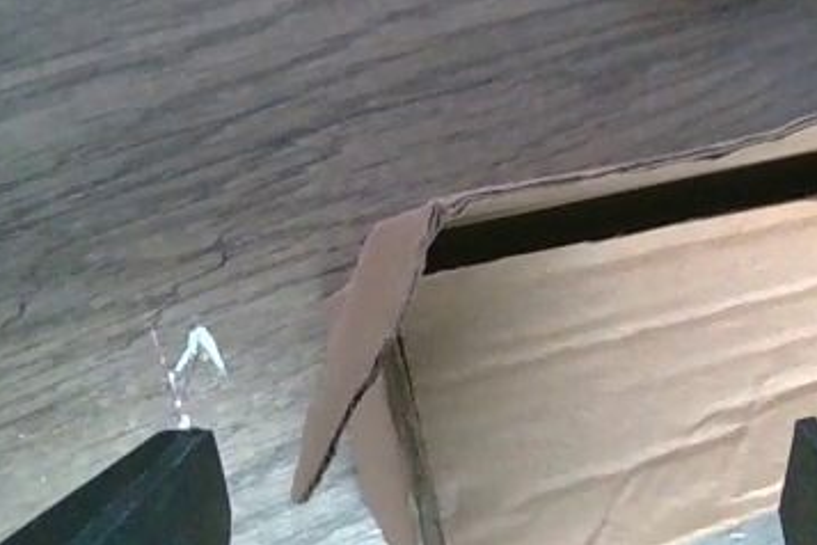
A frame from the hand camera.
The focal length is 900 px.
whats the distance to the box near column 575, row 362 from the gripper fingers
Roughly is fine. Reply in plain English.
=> From the end effector fingertips to the box near column 575, row 362 it is 2 inches.
